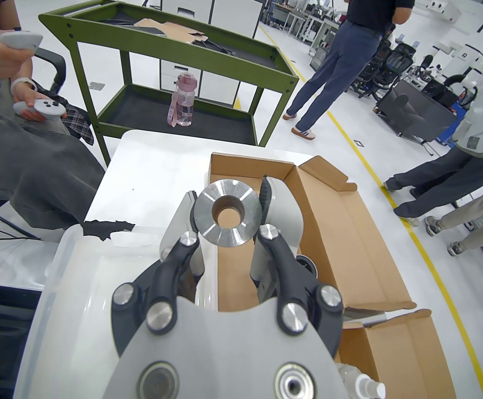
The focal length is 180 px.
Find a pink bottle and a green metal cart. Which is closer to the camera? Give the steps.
Pink bottle: at (183, 99), depth ≈ 75.7 cm
Green metal cart: at (169, 49), depth ≈ 47.3 cm
Comparison: 47.3 < 75.7
Closer: green metal cart
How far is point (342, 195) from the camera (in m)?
0.53
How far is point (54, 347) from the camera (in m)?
0.22
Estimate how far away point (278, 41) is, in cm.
423.1
